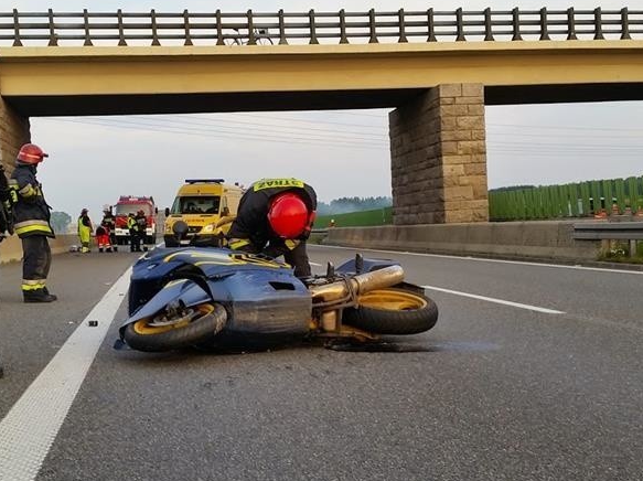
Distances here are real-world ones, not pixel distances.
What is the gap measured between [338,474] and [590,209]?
1284 inches

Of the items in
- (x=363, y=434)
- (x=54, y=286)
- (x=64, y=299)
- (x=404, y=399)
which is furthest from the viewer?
(x=54, y=286)

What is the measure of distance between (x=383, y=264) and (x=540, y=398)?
7.49 ft

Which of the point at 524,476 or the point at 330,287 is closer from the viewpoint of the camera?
the point at 524,476

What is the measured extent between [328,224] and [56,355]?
1997 inches

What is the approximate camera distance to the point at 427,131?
3121 centimetres

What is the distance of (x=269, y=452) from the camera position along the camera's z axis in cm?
353

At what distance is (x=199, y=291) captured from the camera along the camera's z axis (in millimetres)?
5675

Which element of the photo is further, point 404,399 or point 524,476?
point 404,399

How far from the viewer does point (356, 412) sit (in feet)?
13.9

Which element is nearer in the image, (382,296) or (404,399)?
(404,399)

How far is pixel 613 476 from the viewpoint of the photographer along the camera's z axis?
318 cm

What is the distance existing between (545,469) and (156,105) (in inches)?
1159

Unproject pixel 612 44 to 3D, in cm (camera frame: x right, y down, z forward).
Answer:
(1029, -691, 2987)

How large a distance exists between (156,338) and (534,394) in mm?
2443

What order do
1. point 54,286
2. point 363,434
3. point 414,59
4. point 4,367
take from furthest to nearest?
point 414,59 → point 54,286 → point 4,367 → point 363,434

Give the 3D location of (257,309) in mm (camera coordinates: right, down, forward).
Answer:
(-428, 461, 5579)

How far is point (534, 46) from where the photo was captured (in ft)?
97.1

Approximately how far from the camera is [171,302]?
18.5 ft

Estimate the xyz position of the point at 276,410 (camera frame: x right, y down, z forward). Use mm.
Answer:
(-233, 878, 4290)

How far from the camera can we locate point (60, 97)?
28190 millimetres

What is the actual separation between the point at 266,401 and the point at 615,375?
7.24ft

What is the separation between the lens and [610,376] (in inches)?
202
